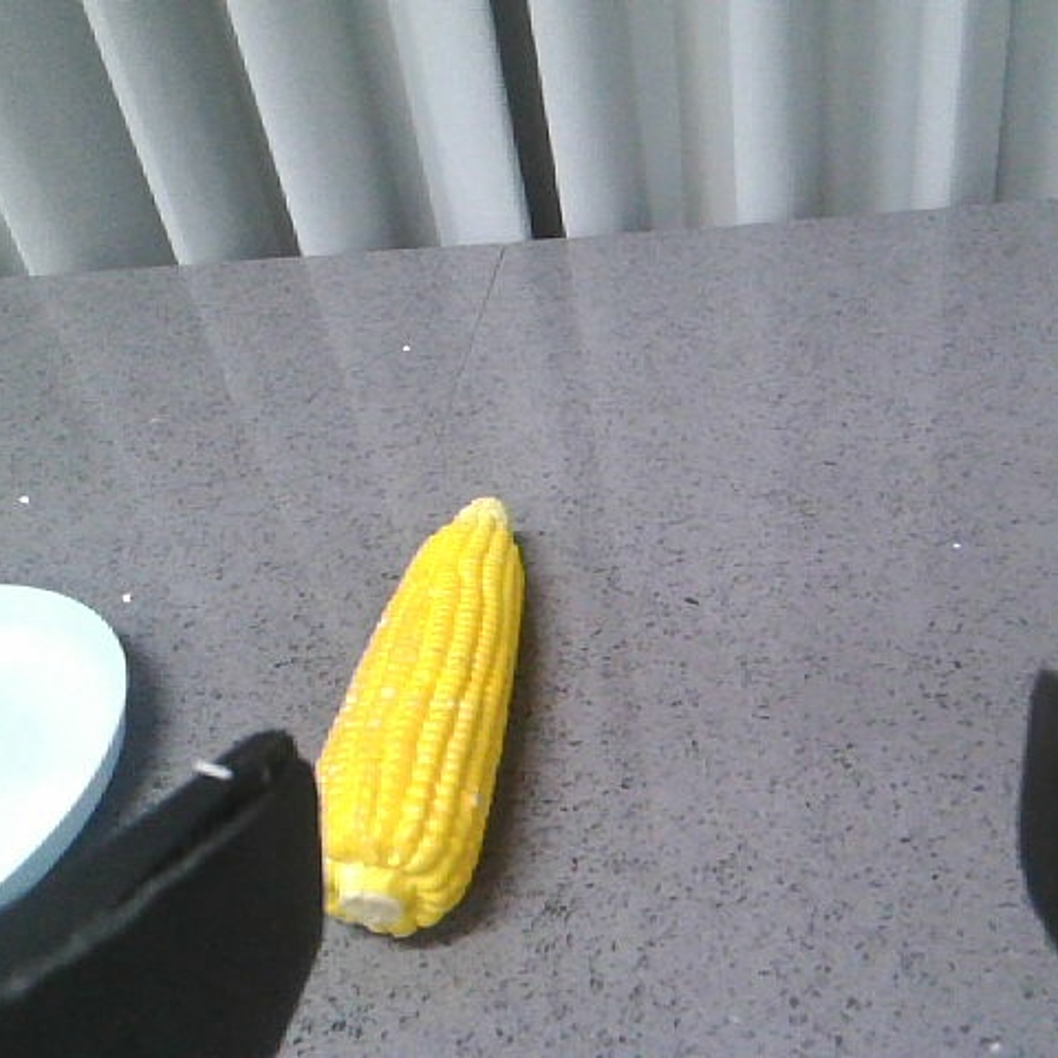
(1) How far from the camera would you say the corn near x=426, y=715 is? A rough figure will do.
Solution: 32 centimeters
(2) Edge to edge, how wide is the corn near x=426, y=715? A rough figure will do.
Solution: 5 centimeters
